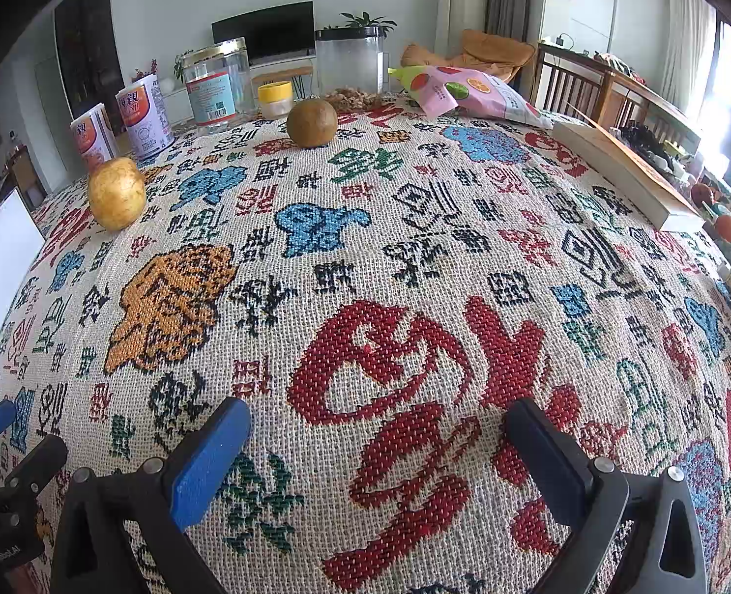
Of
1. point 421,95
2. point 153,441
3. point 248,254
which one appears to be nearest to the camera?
point 153,441

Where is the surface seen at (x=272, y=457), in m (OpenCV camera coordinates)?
(-0.035, 0.059, 0.097)

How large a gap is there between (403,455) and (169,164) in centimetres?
37.2

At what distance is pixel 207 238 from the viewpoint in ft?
0.59

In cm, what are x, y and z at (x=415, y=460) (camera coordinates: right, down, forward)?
(1.8, 5.8, 9.6)

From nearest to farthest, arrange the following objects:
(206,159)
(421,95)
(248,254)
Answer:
(248,254), (206,159), (421,95)

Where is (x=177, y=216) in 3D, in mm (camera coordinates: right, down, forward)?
(-147, -64, 198)

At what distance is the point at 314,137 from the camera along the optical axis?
0.24 metres

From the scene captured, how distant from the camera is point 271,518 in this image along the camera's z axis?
83 millimetres

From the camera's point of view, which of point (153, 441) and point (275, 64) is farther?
point (275, 64)

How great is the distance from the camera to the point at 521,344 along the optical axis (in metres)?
0.12

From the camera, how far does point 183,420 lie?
10.5cm

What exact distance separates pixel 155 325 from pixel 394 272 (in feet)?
0.44

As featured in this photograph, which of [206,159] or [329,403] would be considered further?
[206,159]

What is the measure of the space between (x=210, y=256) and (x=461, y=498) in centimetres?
18.1

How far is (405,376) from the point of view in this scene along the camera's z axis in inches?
4.60

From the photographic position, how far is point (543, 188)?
0.21m

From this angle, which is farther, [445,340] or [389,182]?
[389,182]

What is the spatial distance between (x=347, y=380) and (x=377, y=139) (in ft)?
0.79

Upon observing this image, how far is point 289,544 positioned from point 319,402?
0.06 metres

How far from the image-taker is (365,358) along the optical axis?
0.12 meters

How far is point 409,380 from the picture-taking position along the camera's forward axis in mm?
116

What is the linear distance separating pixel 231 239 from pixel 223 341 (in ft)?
0.25
